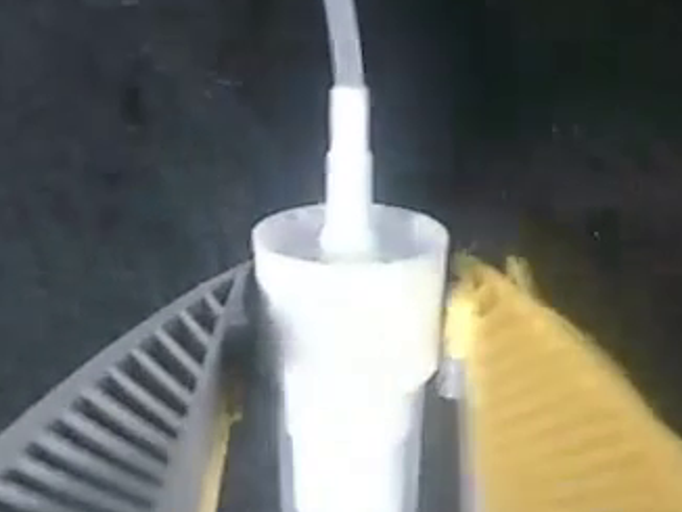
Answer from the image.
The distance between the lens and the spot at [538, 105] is 14.7 cm.
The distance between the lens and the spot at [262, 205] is 15.8 cm.
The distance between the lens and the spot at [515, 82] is 14.6 cm.
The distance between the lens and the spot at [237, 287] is 12.7 cm.
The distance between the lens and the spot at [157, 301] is 16.7 cm.
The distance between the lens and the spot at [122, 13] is 14.4 cm.
